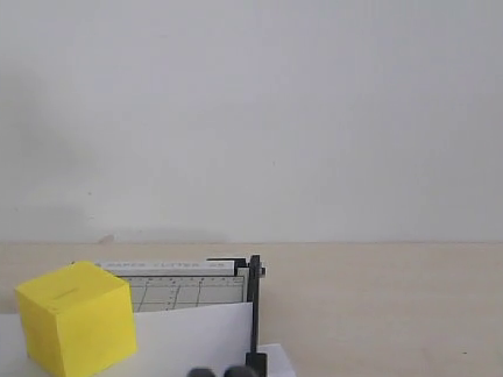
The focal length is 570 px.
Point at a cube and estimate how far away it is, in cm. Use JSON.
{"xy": [76, 311], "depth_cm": 39.5}
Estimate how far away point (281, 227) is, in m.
0.684
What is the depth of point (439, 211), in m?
0.655
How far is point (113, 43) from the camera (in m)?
0.600
